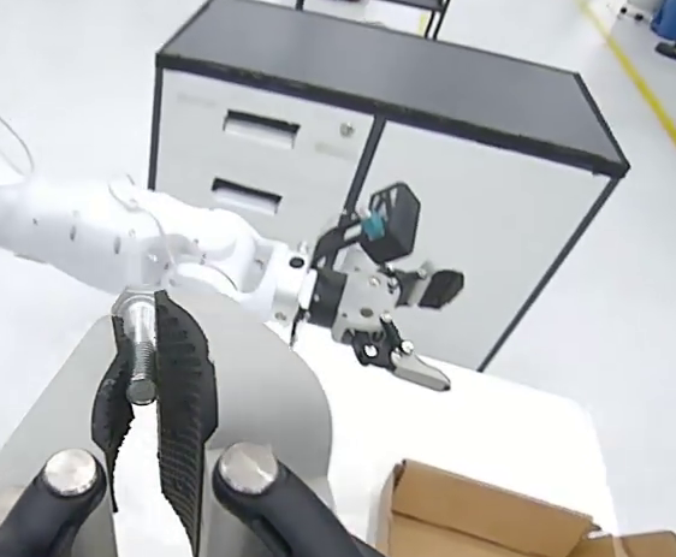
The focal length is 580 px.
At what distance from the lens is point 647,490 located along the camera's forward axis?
1755mm

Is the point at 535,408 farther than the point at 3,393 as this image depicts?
No

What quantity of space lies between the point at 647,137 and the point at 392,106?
321.7 cm

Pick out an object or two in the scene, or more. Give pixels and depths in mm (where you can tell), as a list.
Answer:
- grey cabinet [379, 136]: 1002 mm
- small threaded metal bolt [142, 350]

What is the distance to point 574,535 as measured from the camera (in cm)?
66.7

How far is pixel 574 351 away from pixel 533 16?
381.8cm

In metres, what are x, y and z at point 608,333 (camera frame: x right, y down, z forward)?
(0.915, 0.197, 2.253)

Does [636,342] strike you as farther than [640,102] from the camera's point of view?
No

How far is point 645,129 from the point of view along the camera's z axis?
3815 mm

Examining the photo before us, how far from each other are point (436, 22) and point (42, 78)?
2.167 m

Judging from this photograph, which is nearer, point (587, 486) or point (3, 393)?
point (587, 486)

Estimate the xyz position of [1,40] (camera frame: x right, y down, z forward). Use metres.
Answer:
(-1.729, -1.254, 2.768)

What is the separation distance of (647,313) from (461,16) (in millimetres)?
3060

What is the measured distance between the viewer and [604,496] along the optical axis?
2.557 ft

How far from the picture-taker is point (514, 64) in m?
1.261

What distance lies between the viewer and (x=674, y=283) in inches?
102.97

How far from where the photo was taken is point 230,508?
81 mm

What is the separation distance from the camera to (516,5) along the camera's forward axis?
5.179 meters
